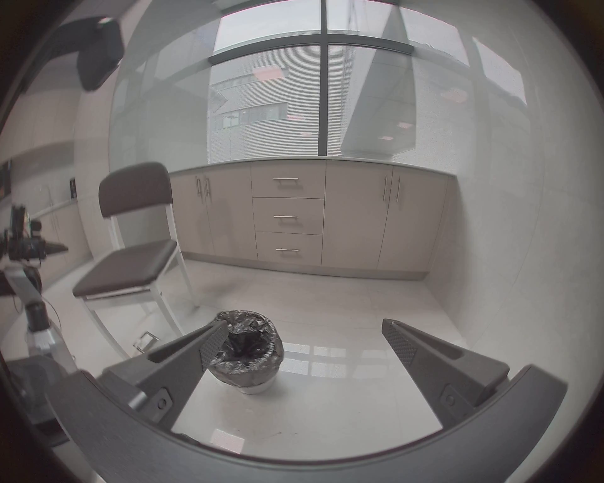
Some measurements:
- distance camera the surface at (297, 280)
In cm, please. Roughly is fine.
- 113 cm
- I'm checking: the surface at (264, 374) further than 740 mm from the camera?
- no
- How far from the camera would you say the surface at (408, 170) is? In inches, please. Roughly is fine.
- 30 in
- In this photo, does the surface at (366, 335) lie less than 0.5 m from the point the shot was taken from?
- no
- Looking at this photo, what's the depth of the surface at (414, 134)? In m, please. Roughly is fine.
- 1.04 m
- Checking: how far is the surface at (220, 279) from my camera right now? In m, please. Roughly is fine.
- 1.10 m
